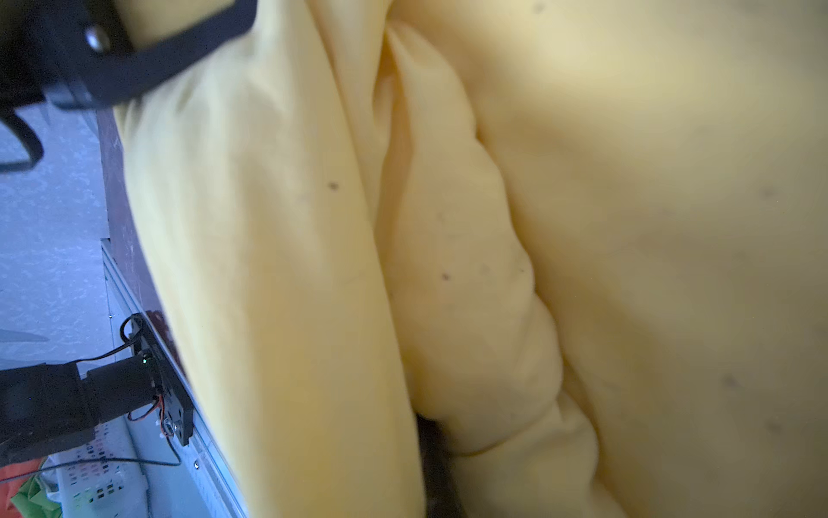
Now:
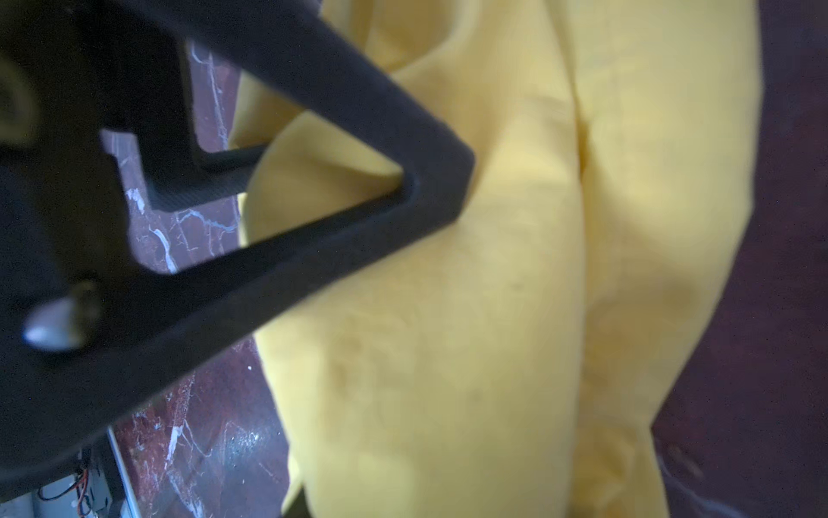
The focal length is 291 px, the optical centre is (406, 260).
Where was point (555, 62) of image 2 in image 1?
out of view
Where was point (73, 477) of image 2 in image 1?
[151, 403]
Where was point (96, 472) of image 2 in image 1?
[168, 394]
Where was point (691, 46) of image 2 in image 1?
out of view
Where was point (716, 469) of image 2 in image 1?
out of view
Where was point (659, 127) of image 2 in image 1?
out of view
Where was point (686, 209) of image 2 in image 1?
out of view
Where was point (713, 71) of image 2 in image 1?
out of view
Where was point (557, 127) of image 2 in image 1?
out of view
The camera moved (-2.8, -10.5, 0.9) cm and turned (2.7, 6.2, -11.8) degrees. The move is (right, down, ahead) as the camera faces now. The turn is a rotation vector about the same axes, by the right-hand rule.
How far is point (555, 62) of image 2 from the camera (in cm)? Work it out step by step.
In image 1: out of view, so can't triangulate
Depth by eye ~ 6.7 cm
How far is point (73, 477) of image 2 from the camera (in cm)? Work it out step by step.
In image 1: (151, 403)
Lens distortion: small, but non-square pixels can throw off triangulation
Depth by eye ~ 31.8 cm
